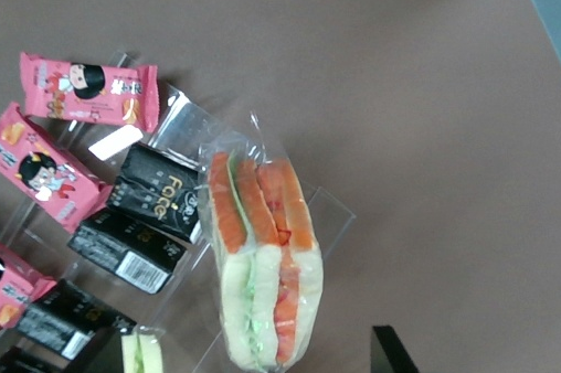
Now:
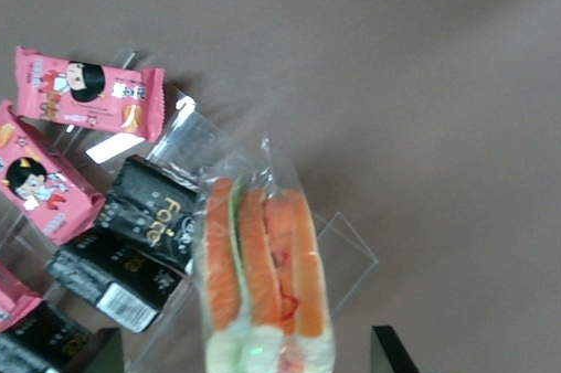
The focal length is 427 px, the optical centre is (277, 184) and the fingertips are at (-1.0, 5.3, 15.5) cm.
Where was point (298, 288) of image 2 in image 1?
[290, 223]
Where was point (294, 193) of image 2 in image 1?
[281, 160]
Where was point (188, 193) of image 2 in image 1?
[188, 171]
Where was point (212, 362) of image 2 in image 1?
[225, 287]
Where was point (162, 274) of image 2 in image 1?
[170, 244]
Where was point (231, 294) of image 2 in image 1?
[238, 229]
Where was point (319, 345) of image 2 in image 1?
[310, 259]
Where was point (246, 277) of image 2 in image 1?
[248, 218]
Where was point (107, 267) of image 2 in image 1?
[122, 238]
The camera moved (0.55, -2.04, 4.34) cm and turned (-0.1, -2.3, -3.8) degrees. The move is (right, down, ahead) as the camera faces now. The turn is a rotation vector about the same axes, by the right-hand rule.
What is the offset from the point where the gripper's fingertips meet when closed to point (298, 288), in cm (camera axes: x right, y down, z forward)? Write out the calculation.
In image 1: (290, 223)
Lens distortion: small
Without the rotation = (290, 223) rotated by (0.1, 2.3, 3.8) degrees = (305, 224)
Shift in y = 224 - 288 = -64 px
Pixels from centre = 224 - 184 = 40 px
Depth = (focal length * move down - pixels from centre * move ahead) / shift = (427 * (-2.04) - 40 * 4.34) / (-64) = (-871.08 - 173.6) / (-64) = -1044.68 / (-64) = 16.3 cm
Right of the camera = (x - centre x) * depth / focal length = (298 - 277) * 16.3 / 427 = 0.8 cm
Down from the camera = (y - centre y) * depth / focal length = (288 - 184) * 16.3 / 427 = 4.0 cm
Offset = (right, down, depth) - fingertips = (0.8, 4.0, 16.3) - (-1.0, 5.3, 15.5) = (1.8, -1.3, 0.8) cm
Between the fingers? maybe
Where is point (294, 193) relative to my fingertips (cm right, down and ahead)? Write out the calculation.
In image 1: (281, 160)
Lens distortion: small
Without the rotation = (281, 160) rotated by (0.1, 2.3, 3.8) degrees = (300, 160)
Shift in y = 160 - 193 = -33 px
Pixels from centre = 160 - 184 = -24 px
Depth = (focal length * move down - pixels from centre * move ahead) / shift = (427 * (-2.04) - (-24) * 4.34) / (-33) = (-871.08 - (-104.16)) / (-33) = -766.92 / (-33) = 23.2 cm
Right of the camera = (x - centre x) * depth / focal length = (294 - 277) * 23.2 / 427 = 0.9 cm
Down from the camera = (y - centre y) * depth / focal length = (193 - 184) * 23.2 / 427 = 0.5 cm
Offset = (right, down, depth) - fingertips = (0.9, 0.5, 23.2) - (-1.0, 5.3, 15.5) = (1.9, -4.8, 7.7) cm
Between the fingers? no
